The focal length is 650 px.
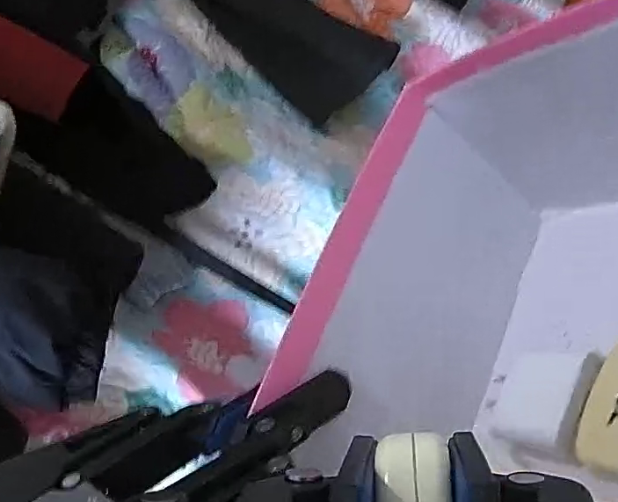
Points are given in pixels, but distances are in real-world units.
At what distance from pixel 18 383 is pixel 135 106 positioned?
11.19 inches

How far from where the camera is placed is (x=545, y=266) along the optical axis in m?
0.320

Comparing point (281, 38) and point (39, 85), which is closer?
point (39, 85)

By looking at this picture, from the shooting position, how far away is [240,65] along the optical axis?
0.877 m

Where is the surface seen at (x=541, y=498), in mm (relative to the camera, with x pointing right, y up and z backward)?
(33, -36, -86)

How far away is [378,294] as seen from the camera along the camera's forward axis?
28.3 cm

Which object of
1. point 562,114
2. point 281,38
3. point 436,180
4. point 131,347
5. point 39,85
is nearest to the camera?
point 562,114

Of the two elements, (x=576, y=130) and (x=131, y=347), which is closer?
(x=576, y=130)

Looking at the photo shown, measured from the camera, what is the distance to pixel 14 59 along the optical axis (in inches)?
22.10

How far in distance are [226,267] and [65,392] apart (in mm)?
323

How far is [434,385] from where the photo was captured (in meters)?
0.293

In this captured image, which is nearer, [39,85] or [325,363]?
[325,363]

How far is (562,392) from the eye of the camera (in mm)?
241

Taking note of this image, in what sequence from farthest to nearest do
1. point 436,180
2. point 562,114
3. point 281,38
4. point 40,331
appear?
point 281,38, point 40,331, point 436,180, point 562,114

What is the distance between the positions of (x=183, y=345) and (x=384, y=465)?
0.709m

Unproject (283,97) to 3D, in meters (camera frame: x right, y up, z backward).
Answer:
(-0.039, 0.214, -0.900)

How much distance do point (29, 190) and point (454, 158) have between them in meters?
0.395

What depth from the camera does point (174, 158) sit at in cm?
64.2

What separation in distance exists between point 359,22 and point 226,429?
2.721ft

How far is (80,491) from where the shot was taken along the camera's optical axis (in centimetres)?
20.4

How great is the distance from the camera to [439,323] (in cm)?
29.9

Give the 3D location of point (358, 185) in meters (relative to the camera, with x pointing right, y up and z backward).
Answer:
(0.021, 0.029, -0.285)

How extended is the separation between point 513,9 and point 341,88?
0.387 m
